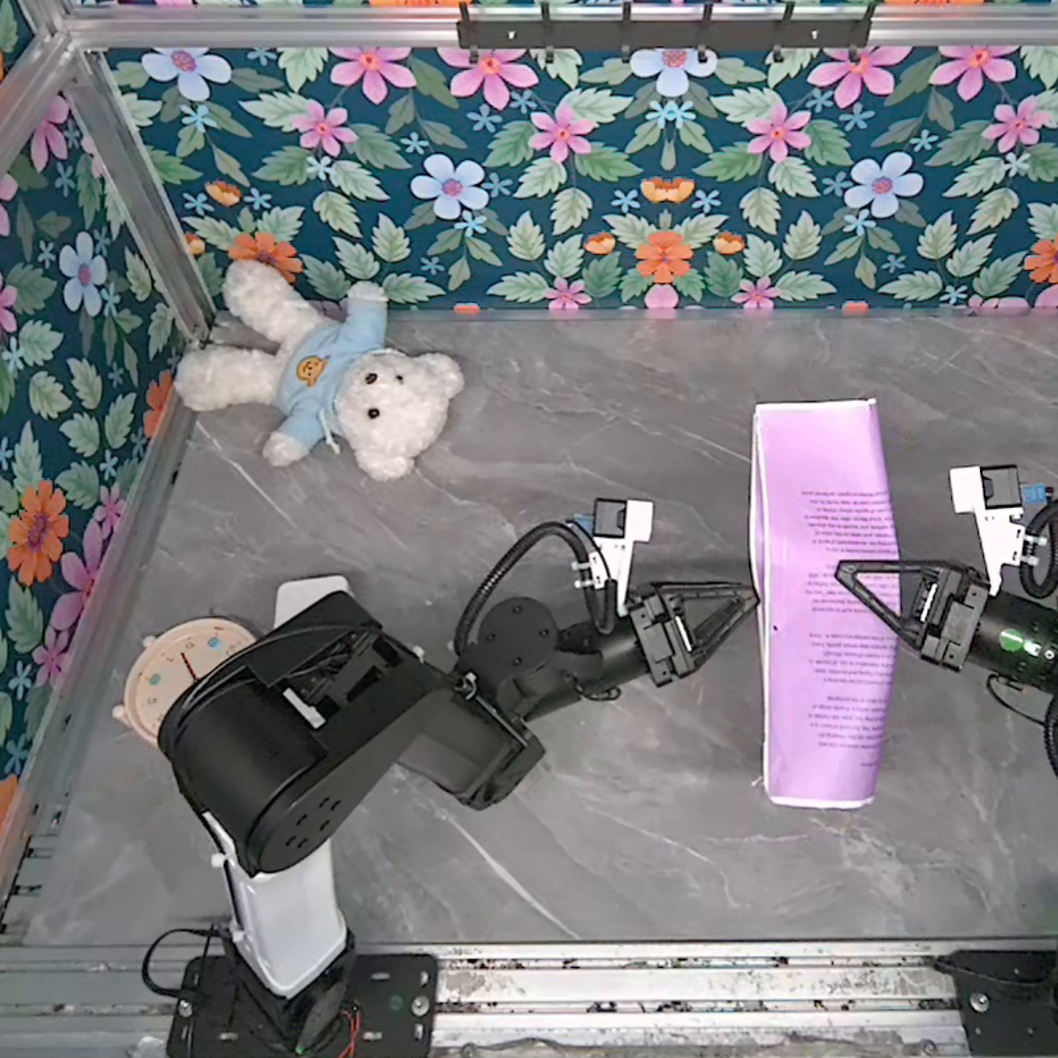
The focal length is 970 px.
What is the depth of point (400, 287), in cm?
122.0
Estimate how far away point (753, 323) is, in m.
1.23
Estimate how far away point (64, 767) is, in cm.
89.4
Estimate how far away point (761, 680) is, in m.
0.72
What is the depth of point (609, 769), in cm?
87.2
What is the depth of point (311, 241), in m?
1.16
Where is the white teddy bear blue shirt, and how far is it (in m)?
(328, 374), 1.053 m
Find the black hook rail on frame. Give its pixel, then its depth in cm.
(708, 32), 92.6 cm
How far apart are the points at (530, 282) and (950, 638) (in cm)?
72.8
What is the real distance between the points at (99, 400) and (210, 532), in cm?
19.6
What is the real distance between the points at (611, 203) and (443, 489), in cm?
38.7
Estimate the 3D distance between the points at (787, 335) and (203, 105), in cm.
72.0
